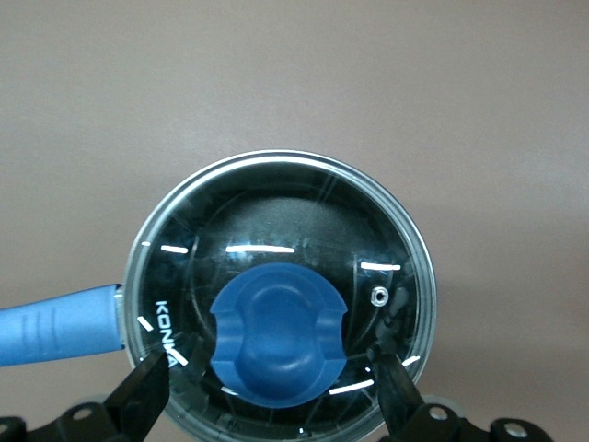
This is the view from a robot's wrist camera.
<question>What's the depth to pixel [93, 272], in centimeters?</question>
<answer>About 27.8 cm from the camera.</answer>
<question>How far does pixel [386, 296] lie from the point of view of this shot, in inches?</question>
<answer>The camera is 8.0 in from pixel [386, 296].</answer>
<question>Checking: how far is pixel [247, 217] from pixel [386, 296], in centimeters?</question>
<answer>approx 9.3 cm</answer>
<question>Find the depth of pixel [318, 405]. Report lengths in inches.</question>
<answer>The depth is 8.2 in.</answer>
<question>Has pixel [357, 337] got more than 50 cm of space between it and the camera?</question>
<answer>no</answer>
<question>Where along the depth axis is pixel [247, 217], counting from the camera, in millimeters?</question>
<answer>Roughly 213 mm from the viewpoint.</answer>
